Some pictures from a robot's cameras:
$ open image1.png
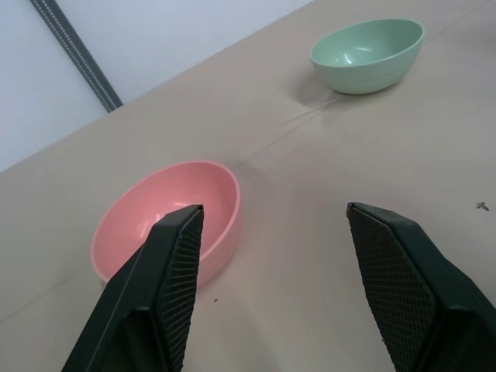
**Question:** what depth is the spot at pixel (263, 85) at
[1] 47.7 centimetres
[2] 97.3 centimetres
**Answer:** 1

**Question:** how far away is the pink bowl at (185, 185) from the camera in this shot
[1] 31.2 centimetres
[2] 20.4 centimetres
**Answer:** 1

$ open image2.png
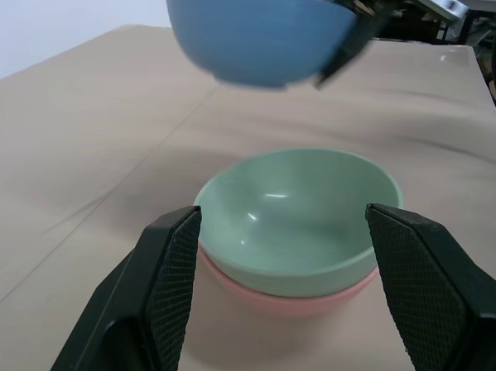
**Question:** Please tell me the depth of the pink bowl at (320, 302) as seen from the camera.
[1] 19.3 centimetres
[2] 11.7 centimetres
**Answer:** 1

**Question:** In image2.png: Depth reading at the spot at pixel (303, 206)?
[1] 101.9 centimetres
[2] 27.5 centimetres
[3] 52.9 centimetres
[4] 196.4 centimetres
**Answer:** 2

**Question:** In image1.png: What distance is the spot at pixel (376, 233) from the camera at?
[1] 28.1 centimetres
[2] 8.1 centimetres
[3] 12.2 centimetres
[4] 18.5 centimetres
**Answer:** 2

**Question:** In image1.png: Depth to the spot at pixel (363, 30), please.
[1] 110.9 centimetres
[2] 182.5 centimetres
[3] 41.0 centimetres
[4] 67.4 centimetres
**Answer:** 3

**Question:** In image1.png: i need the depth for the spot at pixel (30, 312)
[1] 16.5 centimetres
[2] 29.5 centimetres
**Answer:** 2

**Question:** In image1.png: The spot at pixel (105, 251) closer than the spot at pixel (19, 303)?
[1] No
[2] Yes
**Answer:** 2

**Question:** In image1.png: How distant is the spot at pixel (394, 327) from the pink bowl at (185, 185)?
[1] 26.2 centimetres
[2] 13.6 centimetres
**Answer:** 1

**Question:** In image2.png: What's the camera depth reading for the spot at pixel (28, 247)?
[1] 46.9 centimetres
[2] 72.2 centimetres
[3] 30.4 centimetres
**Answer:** 3

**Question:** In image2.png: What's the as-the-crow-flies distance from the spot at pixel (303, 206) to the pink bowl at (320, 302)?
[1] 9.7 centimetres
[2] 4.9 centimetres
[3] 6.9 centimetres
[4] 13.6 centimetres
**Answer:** 1

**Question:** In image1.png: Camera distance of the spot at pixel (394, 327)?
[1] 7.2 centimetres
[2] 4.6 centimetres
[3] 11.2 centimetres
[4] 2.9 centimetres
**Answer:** 1

